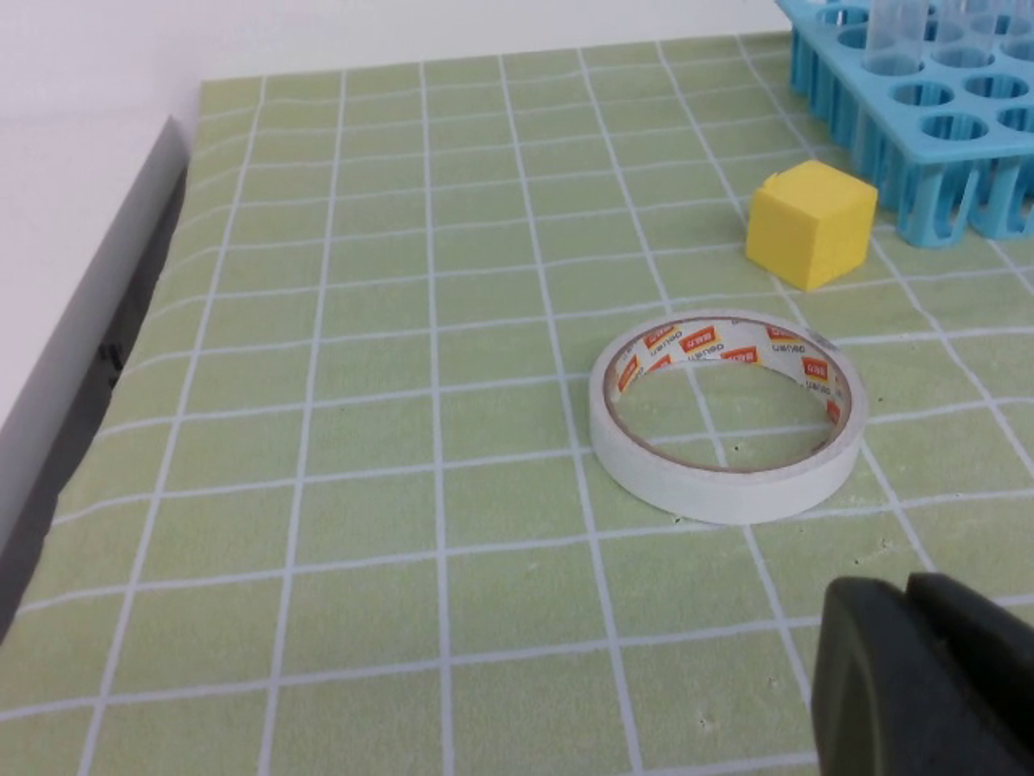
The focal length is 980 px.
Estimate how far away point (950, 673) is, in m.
0.09
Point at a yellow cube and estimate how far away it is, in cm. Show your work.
Position in the image: (813, 214)
Opposite edges: (753, 199), (866, 250)
Span in the image = √((866 - 753)² + (250 - 199)²) = 124 px
Real span ≈ 5.3 cm
Depth = focal length × real span / span in the image = 980 × 5.3 / 124 = 41.9 cm
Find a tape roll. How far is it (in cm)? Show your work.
Position in the image: (731, 497)
Opposite edges: (590, 402), (862, 432)
Span in the image = √((862 - 590)² + (432 - 402)²) = 274 px
Real span ≈ 8.9 cm
Depth = focal length × real span / span in the image = 980 × 8.9 / 274 = 31.8 cm
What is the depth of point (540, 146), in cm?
53.8
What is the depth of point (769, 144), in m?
0.52
